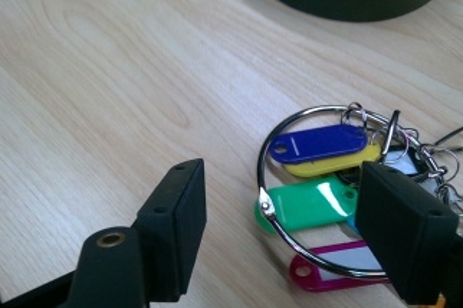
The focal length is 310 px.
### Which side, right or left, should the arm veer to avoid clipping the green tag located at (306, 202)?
left

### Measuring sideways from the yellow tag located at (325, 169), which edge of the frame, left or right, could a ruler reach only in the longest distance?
left

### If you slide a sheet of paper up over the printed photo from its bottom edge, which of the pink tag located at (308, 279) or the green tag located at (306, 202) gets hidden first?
the pink tag

